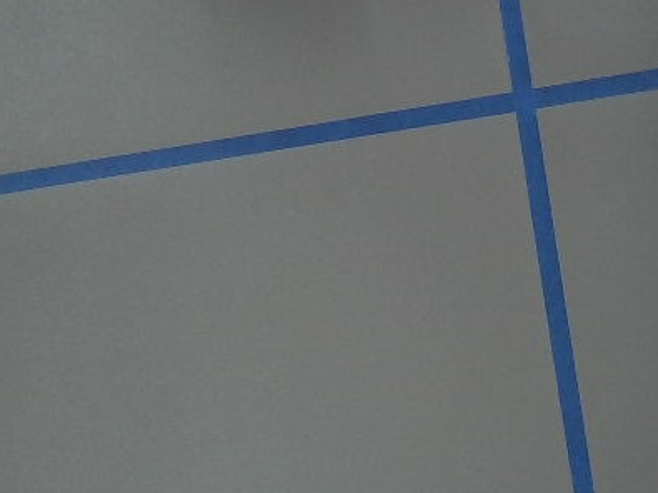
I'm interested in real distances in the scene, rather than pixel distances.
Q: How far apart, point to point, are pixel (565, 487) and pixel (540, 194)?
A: approximately 5.7 in
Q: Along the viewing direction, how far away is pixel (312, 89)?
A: approximately 15.4 in
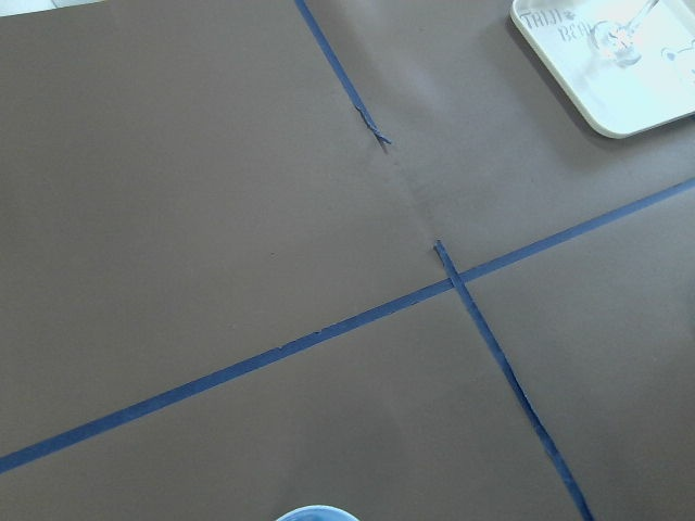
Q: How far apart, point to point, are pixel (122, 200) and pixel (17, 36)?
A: approximately 8.1 in
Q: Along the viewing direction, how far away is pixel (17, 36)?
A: approximately 18.5 in
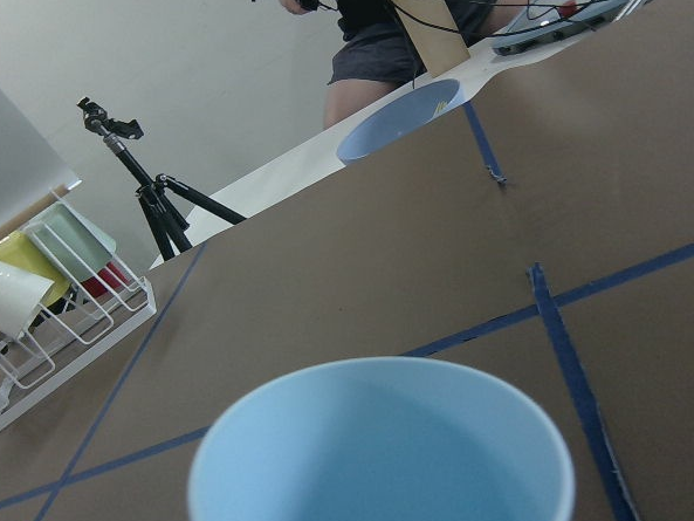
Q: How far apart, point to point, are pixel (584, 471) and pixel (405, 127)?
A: approximately 26.8 in
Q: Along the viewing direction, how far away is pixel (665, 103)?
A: approximately 16.0 in
